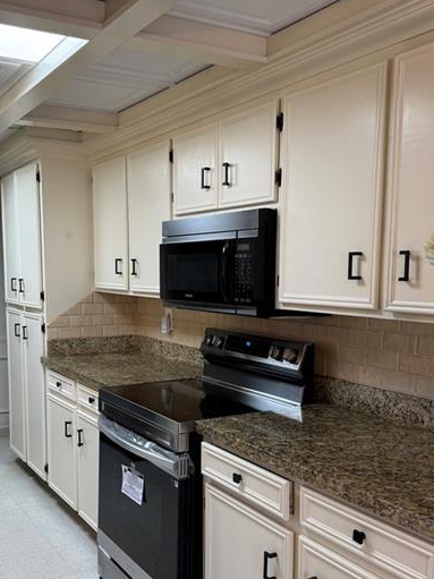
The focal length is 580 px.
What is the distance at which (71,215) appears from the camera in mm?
3596

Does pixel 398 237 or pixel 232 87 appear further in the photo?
pixel 232 87

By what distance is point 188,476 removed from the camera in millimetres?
2068

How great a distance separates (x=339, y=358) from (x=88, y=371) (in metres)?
1.43

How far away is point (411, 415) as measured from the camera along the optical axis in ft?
6.57

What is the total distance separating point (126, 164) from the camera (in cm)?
324

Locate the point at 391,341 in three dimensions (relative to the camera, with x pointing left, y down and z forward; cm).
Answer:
(-63, 19, 211)

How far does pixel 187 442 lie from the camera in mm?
2070

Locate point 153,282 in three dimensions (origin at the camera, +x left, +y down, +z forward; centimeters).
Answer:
(34, -3, 303)

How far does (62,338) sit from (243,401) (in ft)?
5.12

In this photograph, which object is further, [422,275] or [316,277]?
[316,277]

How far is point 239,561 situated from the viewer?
1.90 m

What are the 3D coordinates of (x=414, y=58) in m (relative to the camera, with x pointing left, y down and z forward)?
(-0.55, -0.64, 1.70)

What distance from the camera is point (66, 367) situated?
3.22 metres

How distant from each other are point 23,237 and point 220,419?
230cm

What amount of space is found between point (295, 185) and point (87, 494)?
196 cm

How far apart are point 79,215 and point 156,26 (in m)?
1.87

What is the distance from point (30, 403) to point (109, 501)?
1479 millimetres

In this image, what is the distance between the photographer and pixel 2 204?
13.6 feet

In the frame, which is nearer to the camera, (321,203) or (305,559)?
(305,559)

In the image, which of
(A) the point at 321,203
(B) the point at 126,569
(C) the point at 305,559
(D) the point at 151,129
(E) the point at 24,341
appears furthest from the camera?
(E) the point at 24,341

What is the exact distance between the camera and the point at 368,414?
2146 millimetres

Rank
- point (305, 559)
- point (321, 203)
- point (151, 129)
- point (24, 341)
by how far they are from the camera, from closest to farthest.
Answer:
point (305, 559) < point (321, 203) < point (151, 129) < point (24, 341)
